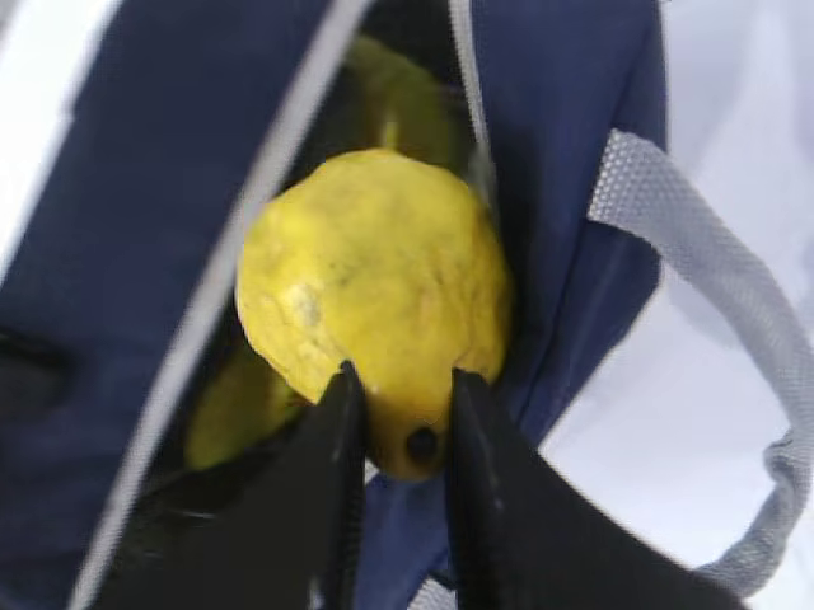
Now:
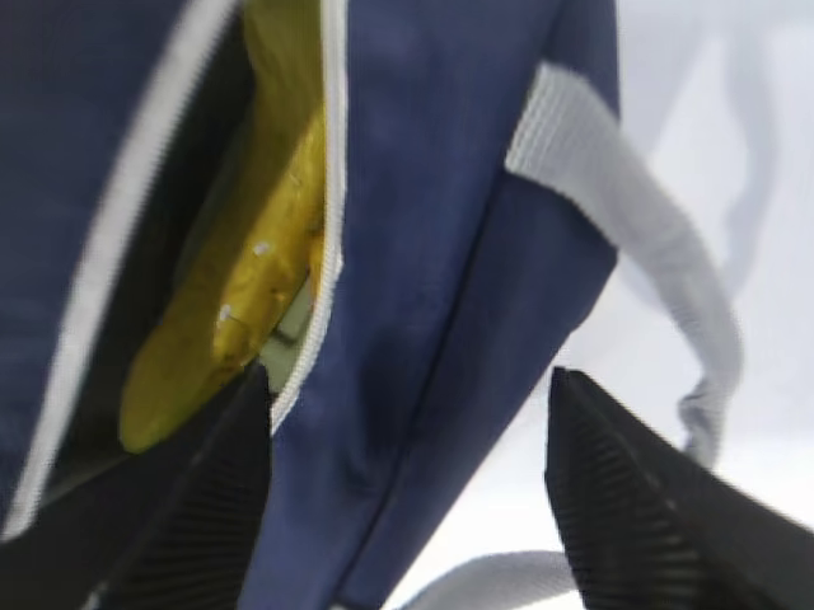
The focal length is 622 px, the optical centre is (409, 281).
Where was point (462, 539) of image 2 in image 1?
hidden
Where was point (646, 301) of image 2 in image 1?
[678, 333]
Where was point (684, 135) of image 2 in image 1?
[712, 178]
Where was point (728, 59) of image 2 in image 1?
[751, 109]
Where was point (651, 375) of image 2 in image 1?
[684, 402]
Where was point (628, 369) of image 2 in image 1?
[662, 396]
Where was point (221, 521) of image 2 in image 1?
on the gripper
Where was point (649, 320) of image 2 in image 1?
[681, 351]
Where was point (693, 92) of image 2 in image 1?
[720, 139]
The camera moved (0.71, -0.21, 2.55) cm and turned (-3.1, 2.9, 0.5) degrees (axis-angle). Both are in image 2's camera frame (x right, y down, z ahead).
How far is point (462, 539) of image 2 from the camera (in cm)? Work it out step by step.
Match in image 1: hidden, so can't triangulate
Depth by eye ≈ 30.7 cm
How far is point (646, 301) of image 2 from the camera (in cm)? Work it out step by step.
Match in image 1: (678, 333)
Lens distortion: small
Without the rotation = (678, 333) rotated by (3.1, -2.9, -0.5) degrees = (641, 296)
Parallax in x = 641 − 646 = -5 px, too small to triangulate
Depth by eye ≈ 27.5 cm
